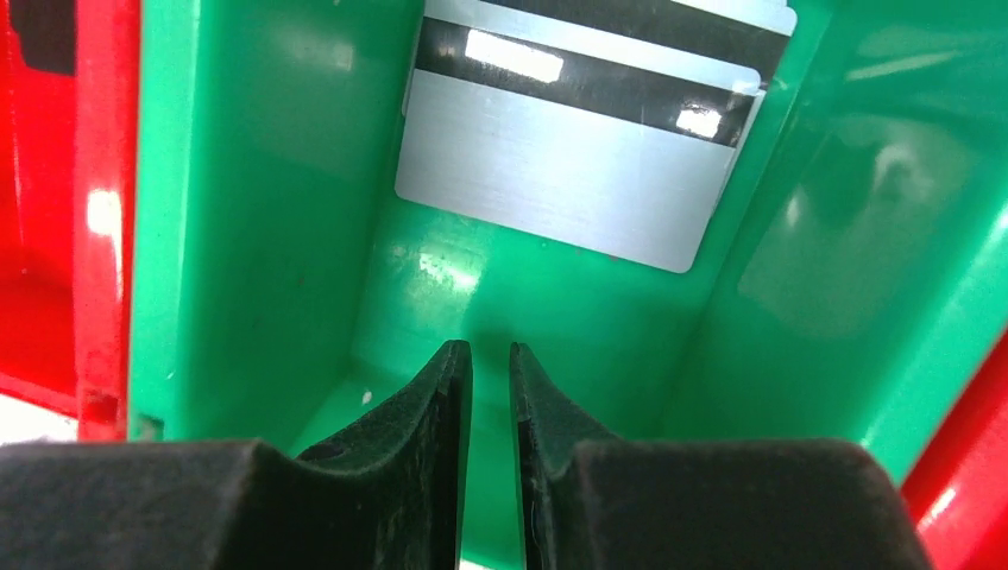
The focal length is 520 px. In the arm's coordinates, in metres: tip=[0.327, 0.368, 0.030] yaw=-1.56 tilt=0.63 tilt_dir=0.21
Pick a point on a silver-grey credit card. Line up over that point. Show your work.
Silver-grey credit card: at (560, 166)
Going straight down, the gripper lands at: (491, 347)
Error right in the picture ≈ 0.021 m
Error up in the picture ≈ 0.052 m
Picture right, in the arm's axes = (cos(yaw), sin(yaw)) = (cos(-1.56), sin(-1.56)) = (0.011, -1.000)
Picture up, in the arm's axes = (-sin(yaw), cos(yaw)) = (1.000, 0.011)
Move = error right · picture right + error up · picture up = 0.021 · (0.011, -1.000) + 0.052 · (1.000, 0.011) = (0.052, -0.020) m
Goal = tip + move = (0.327, 0.368) + (0.052, -0.020) = (0.379, 0.348) m
Length of the move = √(0.052² + (-0.020)²) = 0.056 m
Lined up already (within 0.02 m)? 0.056 ≥ 0.02, so no
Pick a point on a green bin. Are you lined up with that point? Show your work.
Green bin: at (238, 236)
Going straight down, the gripper lands at: (491, 347)
Error right in the picture ≈ -0.031 m
Error up in the picture ≈ 0.042 m
Picture right, in the arm's axes = (cos(yaw), sin(yaw)) = (cos(-1.56), sin(-1.56)) = (0.011, -1.000)
Picture up, in the arm's axes = (-sin(yaw), cos(yaw)) = (1.000, 0.011)
Move = error right · picture right + error up · picture up = -0.031 · (0.011, -1.000) + 0.042 · (1.000, 0.011) = (0.042, 0.031) m
Goal = tip + move = (0.327, 0.368) + (0.042, 0.031) = (0.369, 0.399) m
Length of the move = √(0.042² + 0.031²) = 0.052 m
Lined up (within 0.02 m)? 0.052 ≥ 0.02, so no
